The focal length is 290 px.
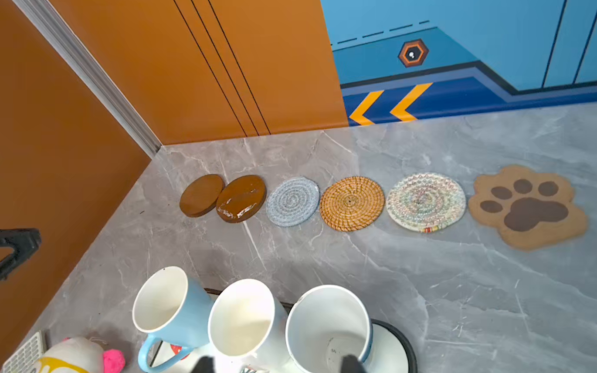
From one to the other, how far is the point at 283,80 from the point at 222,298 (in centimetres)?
44.7

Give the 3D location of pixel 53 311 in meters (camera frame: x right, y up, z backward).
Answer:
(-0.512, -0.245, -0.570)

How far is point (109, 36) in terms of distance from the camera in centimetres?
66.9

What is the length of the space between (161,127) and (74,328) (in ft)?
1.75

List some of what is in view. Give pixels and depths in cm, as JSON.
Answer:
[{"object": "tray", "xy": [389, 371], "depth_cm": 32.3}]

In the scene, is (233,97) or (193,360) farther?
(233,97)

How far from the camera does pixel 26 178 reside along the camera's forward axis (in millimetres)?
617

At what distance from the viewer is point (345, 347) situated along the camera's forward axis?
0.35 metres

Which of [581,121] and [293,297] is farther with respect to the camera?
[581,121]

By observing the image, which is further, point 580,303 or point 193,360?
point 193,360

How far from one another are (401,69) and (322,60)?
5.62 inches

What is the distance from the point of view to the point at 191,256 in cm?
54.4

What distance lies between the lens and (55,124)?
0.67 metres

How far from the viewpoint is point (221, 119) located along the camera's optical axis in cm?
76.2

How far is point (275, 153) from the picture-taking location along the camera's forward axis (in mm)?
660

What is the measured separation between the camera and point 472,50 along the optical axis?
49.6 cm

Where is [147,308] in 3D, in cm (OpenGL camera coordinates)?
(-20.3, -15.4, -37.6)

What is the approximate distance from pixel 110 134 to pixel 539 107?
0.96 m
